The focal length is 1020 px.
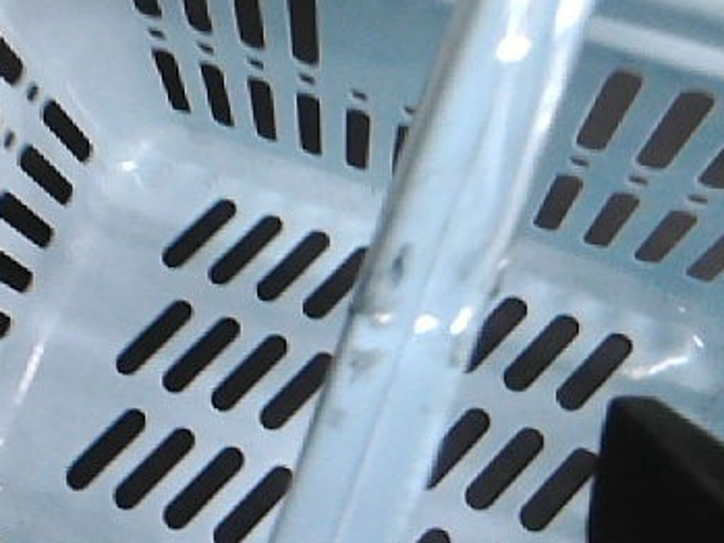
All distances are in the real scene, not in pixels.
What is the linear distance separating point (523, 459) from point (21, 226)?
7.40 inches

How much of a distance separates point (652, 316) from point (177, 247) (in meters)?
0.167

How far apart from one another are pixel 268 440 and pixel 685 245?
0.148m

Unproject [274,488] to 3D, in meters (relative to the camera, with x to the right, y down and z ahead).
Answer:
(-0.029, 0.072, 0.345)

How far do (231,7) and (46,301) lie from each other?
13.7cm

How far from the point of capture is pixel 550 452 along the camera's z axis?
1.143ft

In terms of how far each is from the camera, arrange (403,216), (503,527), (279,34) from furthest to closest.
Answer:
(503,527) > (279,34) > (403,216)

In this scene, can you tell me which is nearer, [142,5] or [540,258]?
[142,5]

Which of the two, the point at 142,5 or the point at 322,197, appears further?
the point at 322,197

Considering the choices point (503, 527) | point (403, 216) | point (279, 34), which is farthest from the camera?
point (503, 527)

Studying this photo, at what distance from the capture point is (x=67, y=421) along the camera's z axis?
0.352 meters

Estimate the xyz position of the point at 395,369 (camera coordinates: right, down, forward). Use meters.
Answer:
(0.003, 0.010, 0.103)

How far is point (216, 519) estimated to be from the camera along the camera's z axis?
1.125 feet

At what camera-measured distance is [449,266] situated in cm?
10.5

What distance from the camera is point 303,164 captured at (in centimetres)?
37.0

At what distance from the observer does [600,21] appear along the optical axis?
0.771 feet

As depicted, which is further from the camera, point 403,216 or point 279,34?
point 279,34

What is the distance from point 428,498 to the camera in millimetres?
344

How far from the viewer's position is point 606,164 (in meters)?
0.292

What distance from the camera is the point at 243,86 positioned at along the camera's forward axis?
1.056 ft

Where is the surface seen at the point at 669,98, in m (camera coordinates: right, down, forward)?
(0.073, -0.042, 0.249)

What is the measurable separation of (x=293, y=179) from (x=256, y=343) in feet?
0.202

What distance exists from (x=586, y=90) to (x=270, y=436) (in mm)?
162
